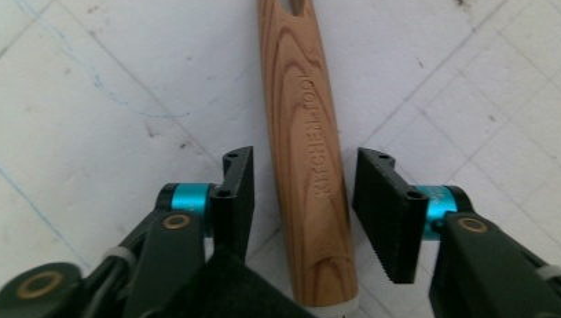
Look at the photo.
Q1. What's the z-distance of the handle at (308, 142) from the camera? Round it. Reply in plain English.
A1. It's roughly 9 cm from the lens.

